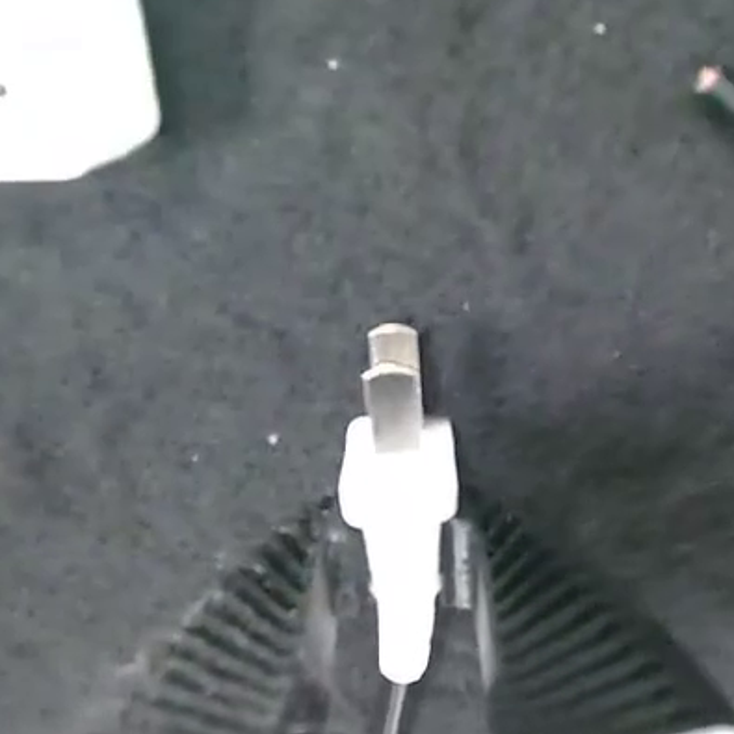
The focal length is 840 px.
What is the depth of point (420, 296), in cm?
11.0
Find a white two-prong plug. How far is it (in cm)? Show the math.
Location: (398, 463)
Endpoints: (339, 504), (456, 504)
Span in pixels = 456 - 339 = 117 px
Physical span ~ 1.6 cm
Distance = focal length * physical span / span in pixels = 840 * 1.6 / 117 = 11.5 cm
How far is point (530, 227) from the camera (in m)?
0.105
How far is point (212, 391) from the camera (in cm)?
11.8
